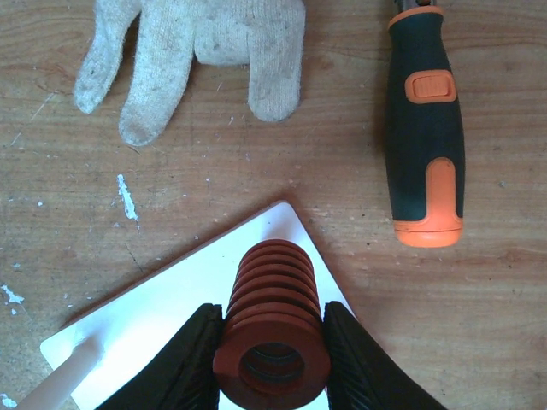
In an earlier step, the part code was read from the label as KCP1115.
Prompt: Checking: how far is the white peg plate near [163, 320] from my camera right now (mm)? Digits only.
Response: 181

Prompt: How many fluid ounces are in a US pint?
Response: There are 16 US fluid ounces in a US pint.

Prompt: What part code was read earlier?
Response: The part code read earlier was KCP1115.

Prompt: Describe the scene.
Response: A black gripper holds a reddish-brown, ribbed, hollow part above a white plate with a pale rod on it. A light grey fabric glove and a dark tool handle with orange accents lie nearby. The wood-grain surface has a few white flecks on it.

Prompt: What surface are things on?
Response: A wood-grain tabletop

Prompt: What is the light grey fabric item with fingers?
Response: A work glove

